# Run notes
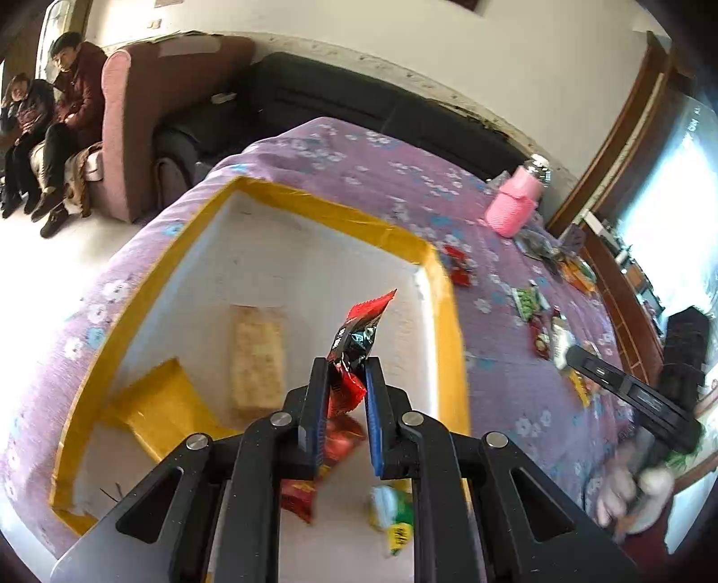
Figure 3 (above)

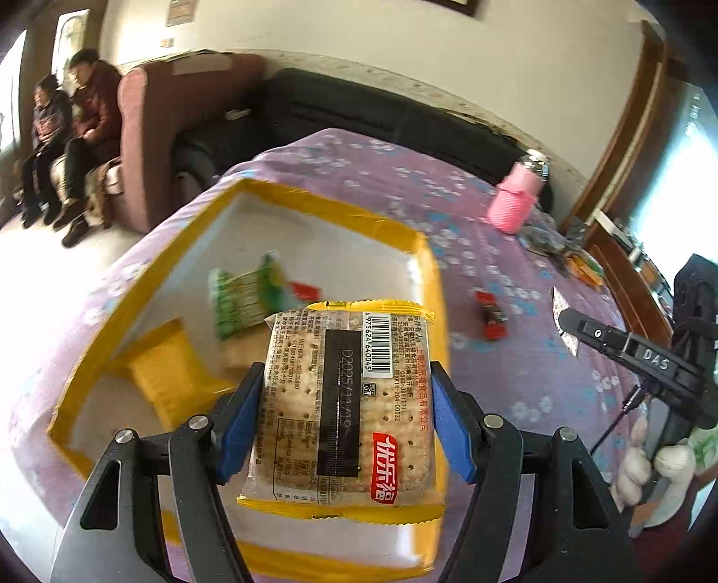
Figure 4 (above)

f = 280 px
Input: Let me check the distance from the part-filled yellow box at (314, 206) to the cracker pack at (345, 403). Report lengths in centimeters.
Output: About 25 centimeters
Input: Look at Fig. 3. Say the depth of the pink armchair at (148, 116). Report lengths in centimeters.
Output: About 76 centimeters
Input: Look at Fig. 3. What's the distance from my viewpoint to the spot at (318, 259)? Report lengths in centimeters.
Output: About 26 centimeters
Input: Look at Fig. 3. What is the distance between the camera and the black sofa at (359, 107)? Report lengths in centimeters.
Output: About 121 centimeters
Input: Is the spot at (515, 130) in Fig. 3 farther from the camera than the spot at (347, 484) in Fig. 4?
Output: Yep
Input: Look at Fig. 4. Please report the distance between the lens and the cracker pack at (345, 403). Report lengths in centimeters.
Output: About 9 centimeters
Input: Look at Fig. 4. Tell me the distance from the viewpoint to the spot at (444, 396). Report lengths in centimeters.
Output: About 9 centimeters
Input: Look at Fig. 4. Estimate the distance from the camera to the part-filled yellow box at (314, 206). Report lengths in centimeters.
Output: About 30 centimeters
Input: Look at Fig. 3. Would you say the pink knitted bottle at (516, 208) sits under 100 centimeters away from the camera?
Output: Yep
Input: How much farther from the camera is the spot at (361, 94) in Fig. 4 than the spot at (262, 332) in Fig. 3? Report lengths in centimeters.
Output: 103 centimeters
